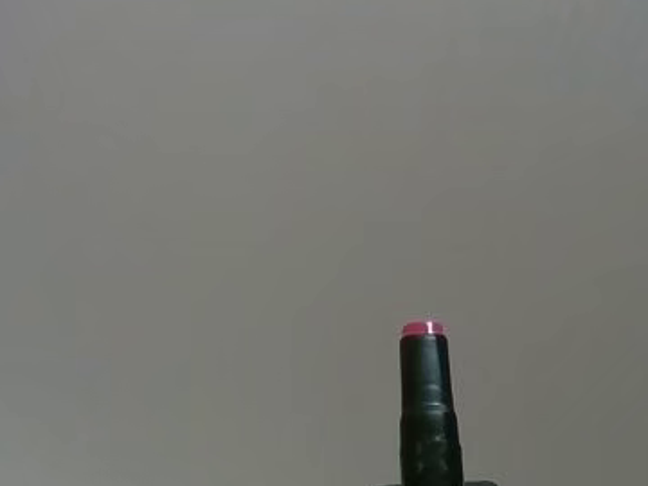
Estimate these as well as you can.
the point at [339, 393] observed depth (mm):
375
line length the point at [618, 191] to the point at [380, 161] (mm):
118
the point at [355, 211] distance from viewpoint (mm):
370
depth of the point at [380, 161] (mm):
363
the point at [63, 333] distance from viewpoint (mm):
462
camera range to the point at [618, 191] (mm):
308
